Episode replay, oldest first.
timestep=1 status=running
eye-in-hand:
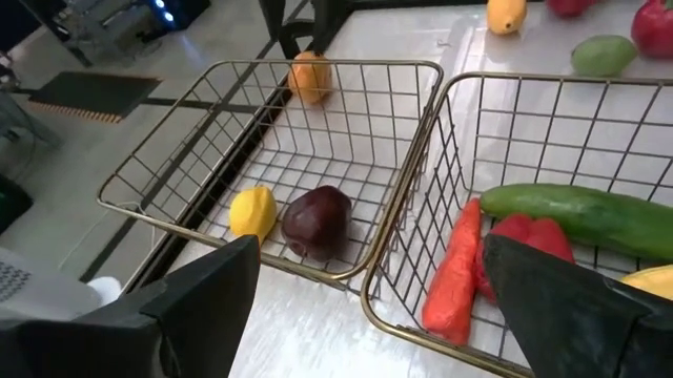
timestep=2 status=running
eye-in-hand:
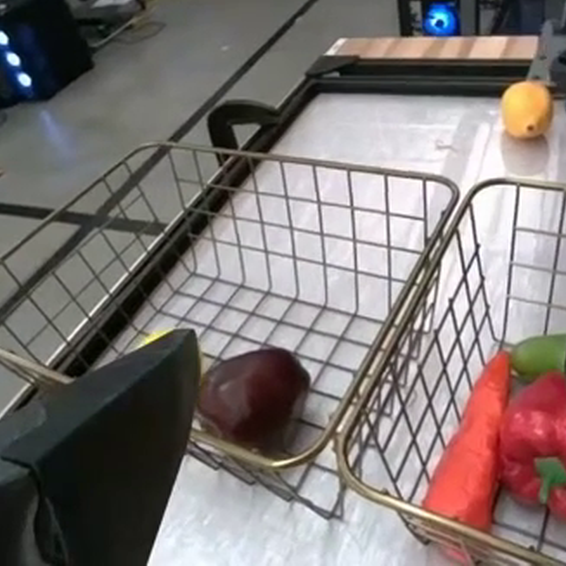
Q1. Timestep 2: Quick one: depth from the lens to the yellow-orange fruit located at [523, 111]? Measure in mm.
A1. 596 mm

